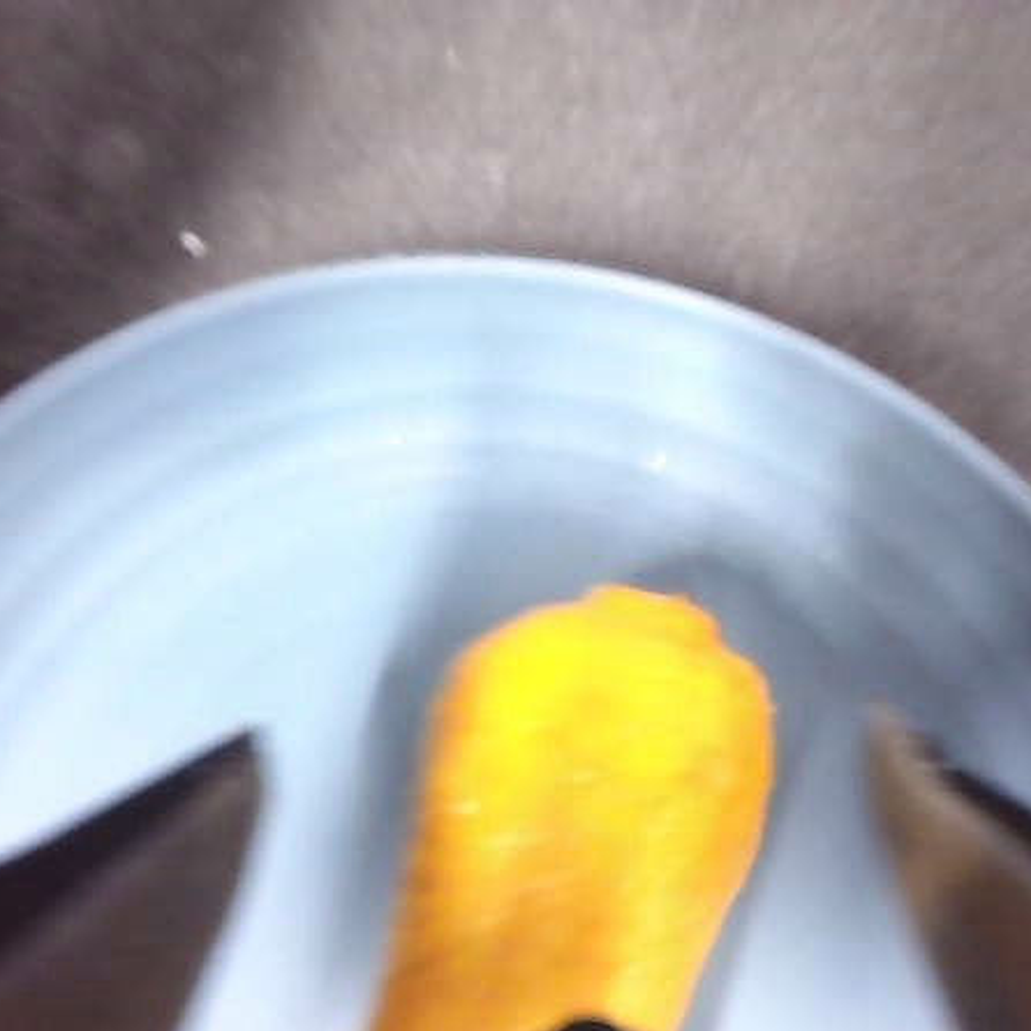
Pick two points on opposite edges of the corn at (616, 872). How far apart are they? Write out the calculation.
Actual size ≈ 3.7 cm
Edge pixels: (412, 830), (733, 897)
Size in the image = sqrt((733 - 412)^2 + (897 - 830)^2) = 328 px
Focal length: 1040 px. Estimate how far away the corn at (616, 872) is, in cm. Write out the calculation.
Depth = focal length * actual size / size in the image = 1040 * 3.7 / 328 = 11.7 cm
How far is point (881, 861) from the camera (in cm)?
13.9
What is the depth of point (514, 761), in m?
0.113
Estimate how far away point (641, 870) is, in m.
0.111
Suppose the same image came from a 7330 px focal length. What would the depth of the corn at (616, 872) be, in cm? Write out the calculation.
Depth = focal length * actual size / size in the image = 7330 * 3.7 / 328 = 82.7 cm
